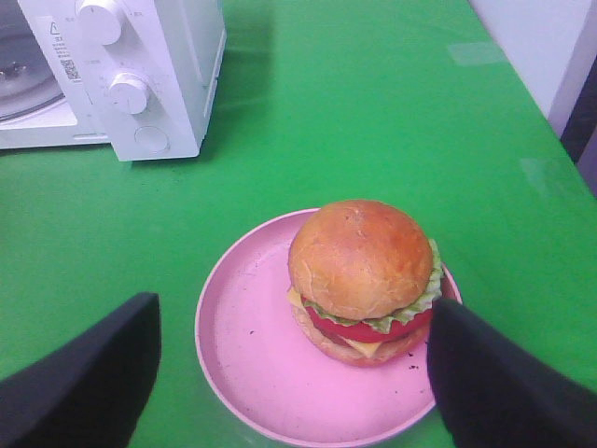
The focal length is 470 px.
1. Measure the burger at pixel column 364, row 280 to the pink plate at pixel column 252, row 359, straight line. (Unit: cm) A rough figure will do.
It comes to 12 centimetres.
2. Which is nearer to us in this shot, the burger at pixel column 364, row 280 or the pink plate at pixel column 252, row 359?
Should be the burger.
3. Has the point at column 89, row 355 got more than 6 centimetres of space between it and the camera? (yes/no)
Yes
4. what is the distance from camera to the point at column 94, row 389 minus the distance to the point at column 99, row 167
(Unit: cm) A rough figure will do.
Close to -47 centimetres.
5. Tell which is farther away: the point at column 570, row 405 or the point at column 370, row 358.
The point at column 370, row 358 lies farther out.
